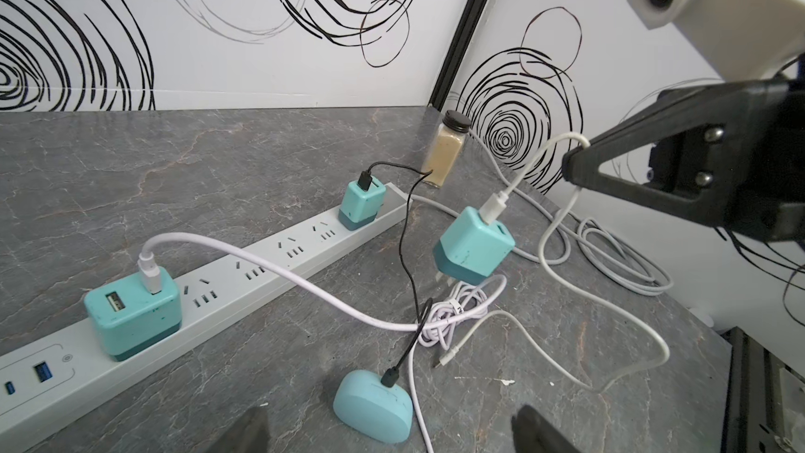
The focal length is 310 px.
### My fingers vs the white power strip: how far apart, left to right? A rough figure will do. Answer in a sentence.
The left-right offset of the white power strip with respect to the end effector is 121 millimeters left.

### How far is the teal adapter beyond where the jaws currently end, along the gripper axis? A rough figure will do. Answer in a sentence.
Measured along the approach axis, the fingertips are short of the teal adapter by 232 millimeters.

### The gripper needs to line up with the teal adapter; what side-to-side move does that take? A rough figure will do. Answer in a sentence.
The left/right gap between the gripper fingers and the teal adapter measures 26 millimeters left.

### Project the fingertip-to-white power strip vector onto the approach axis: how long is it? A rough figure will do. Answer in a sentence.
For the fingertips to be even with the white power strip, the arm must advance 136 millimeters.

